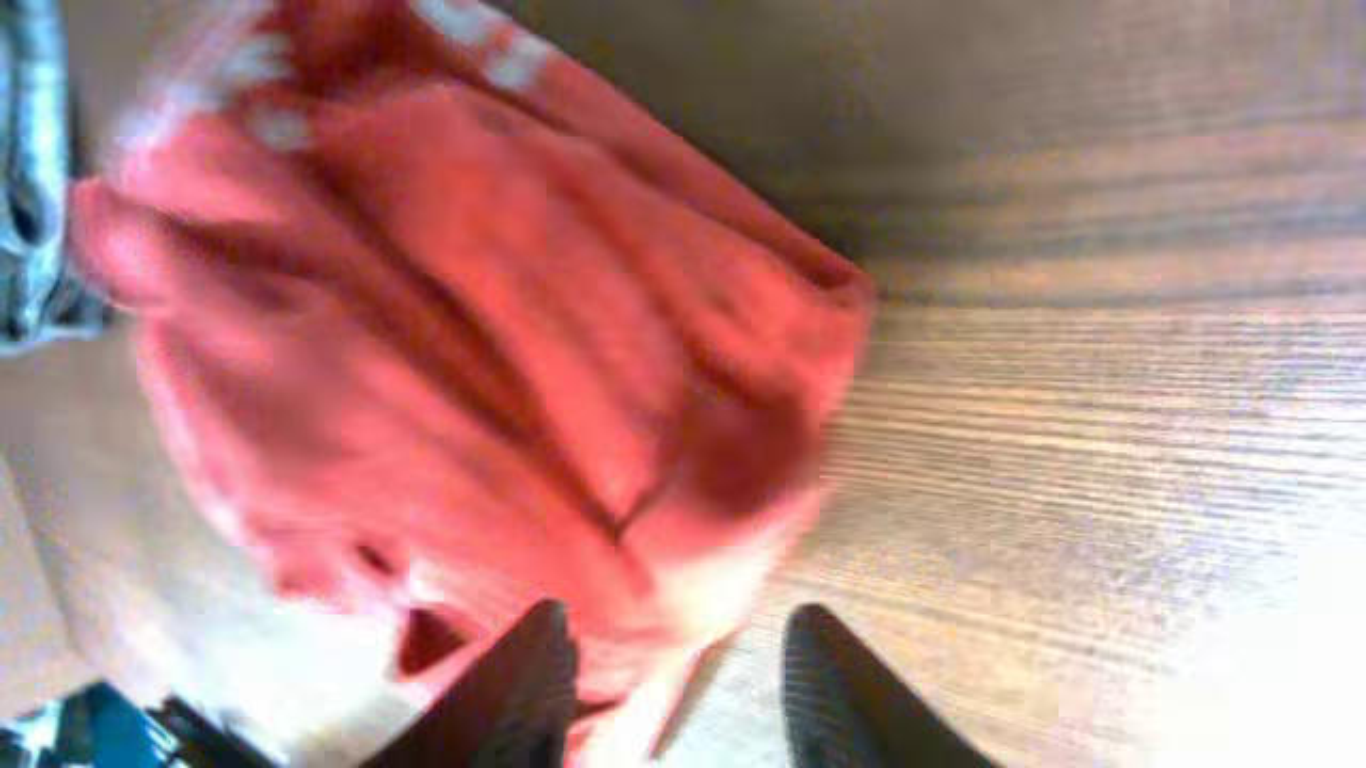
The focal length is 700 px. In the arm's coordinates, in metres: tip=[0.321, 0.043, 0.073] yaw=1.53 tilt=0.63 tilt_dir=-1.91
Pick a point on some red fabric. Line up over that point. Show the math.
Red fabric: pixel (500, 340)
Where the gripper would land: (878, 460)
Gap right in the picture ≈ -0.075 m
Gap up in the picture ≈ 0.026 m
Picture right, in the arm's axes = (cos(yaw), sin(yaw)) = (cos(1.53), sin(1.53)) = (0.041, 0.999)
Picture up, in the arm's axes = (-sin(yaw), cos(yaw)) = (-0.999, 0.041)
Move = gap right × picture right + gap up × picture up = -0.075 × (0.041, 0.999) + 0.026 × (-0.999, 0.041) = (-0.029, -0.074) m
Target = tip + move = (0.321, 0.043) + (-0.029, -0.074) = (0.292, -0.031) m
Length of the move = √((-0.029)² + (-0.074)²) = 0.079 m
Already lined up (within 0.02 m)? 0.079 ≥ 0.02, so no
